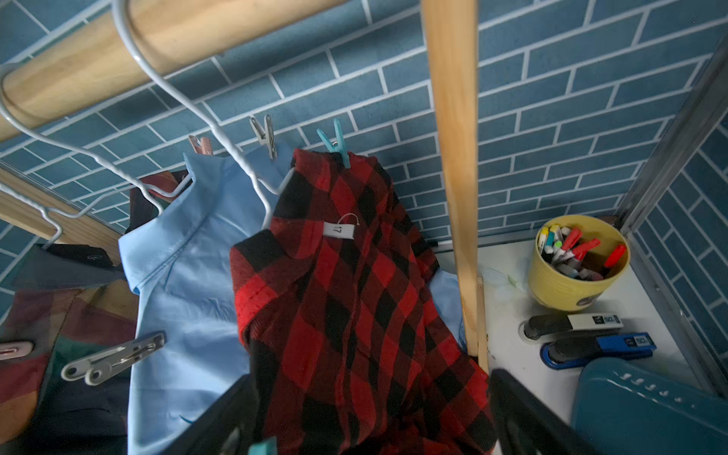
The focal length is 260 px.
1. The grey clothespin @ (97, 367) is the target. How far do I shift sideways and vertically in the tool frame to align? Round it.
19 centimetres to the left / 7 centimetres down.
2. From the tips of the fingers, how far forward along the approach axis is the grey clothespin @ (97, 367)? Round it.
5 centimetres.
